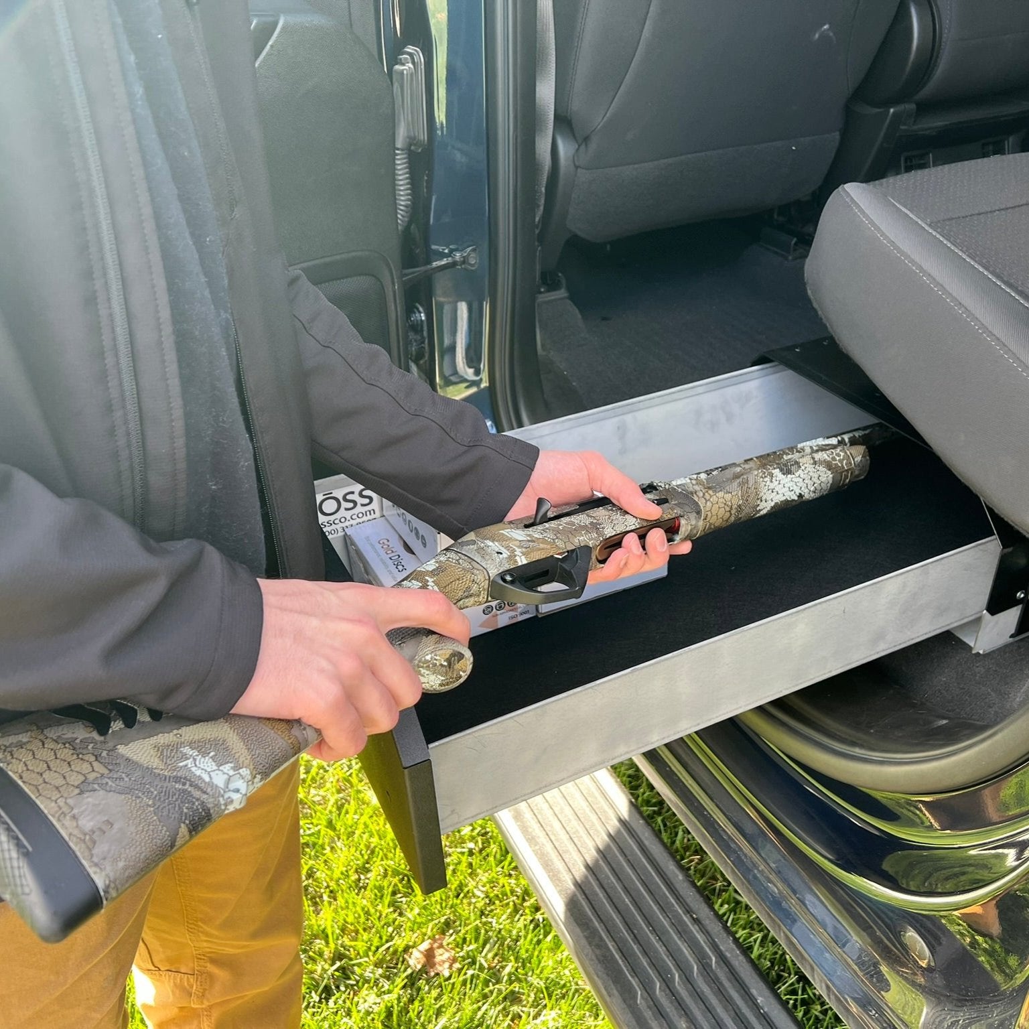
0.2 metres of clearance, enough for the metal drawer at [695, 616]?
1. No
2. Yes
1
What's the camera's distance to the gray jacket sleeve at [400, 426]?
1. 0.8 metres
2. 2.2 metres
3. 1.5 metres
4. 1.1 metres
3
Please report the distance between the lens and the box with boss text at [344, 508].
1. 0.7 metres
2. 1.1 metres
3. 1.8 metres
3
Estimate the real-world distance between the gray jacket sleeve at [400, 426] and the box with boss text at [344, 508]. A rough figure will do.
0.3 metres
